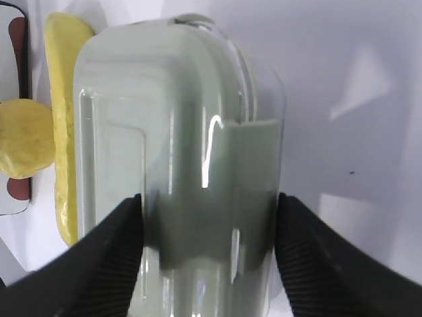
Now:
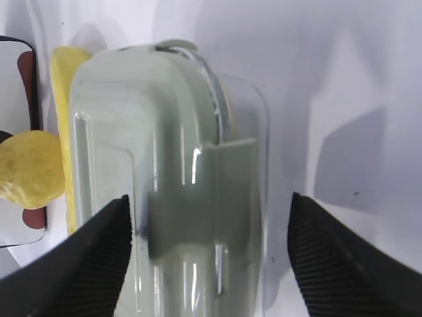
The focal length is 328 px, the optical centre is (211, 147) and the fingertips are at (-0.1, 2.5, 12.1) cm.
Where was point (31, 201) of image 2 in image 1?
[17, 170]
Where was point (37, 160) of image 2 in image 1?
[26, 129]
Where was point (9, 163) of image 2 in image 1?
out of view
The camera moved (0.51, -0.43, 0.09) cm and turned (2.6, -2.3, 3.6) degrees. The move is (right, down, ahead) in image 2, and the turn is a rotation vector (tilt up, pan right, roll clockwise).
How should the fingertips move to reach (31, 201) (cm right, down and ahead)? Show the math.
In image 1: (17, 170)
Lens distortion: small
Corrected for the turn = (17, 170) rotated by (-2.6, 2.3, -3.6) degrees = (36, 196)
Disparity in x = 36 - 31 = 5 px, too small to triangulate
Depth by eye ≈ 30.6 cm
Right of the camera ≈ -16.7 cm
Down from the camera ≈ 4.9 cm
From the fingertips = (right, down, depth) - fingertips = (-16.7, 4.9, 30.6) - (-0.1, 2.5, 12.1) = (-16.6, 2.4, 18.5) cm
If I closed now, would that point be between the fingertips? no
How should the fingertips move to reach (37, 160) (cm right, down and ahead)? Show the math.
In image 1: (26, 129)
Lens distortion: small
Corrected for the turn = (26, 129) rotated by (-2.6, 2.3, -3.6) degrees = (43, 155)
Disparity in x = 43 - 37 = 6 px, too small to triangulate
Depth by eye ≈ 29.9 cm
Right of the camera ≈ -15.7 cm
Down from the camera ≈ 1.1 cm
From the fingertips = (right, down, depth) - fingertips = (-15.7, 1.1, 29.9) - (-0.1, 2.5, 12.1) = (-15.6, -1.4, 17.8) cm
If I closed now, would that point be between the fingertips? no
